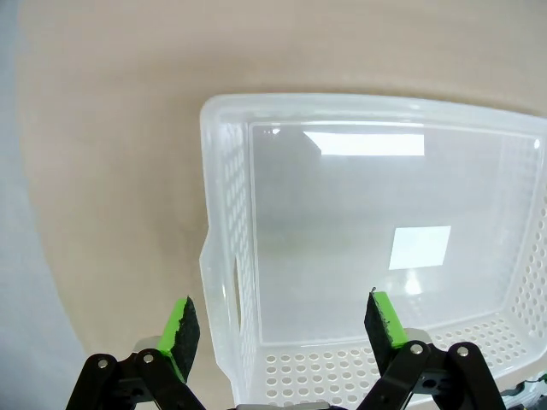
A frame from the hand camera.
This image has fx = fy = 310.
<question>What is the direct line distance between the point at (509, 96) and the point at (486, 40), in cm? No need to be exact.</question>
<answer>5 centimeters.</answer>
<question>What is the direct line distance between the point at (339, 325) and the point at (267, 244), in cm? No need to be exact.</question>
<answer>10 centimeters.</answer>
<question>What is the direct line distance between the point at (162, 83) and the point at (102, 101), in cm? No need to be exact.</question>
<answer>5 centimeters.</answer>
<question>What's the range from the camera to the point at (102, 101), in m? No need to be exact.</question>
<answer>0.18 meters.</answer>
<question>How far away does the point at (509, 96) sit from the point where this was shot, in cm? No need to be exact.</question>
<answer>18 centimeters.</answer>
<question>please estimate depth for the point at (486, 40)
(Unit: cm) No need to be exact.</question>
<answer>17 centimeters.</answer>
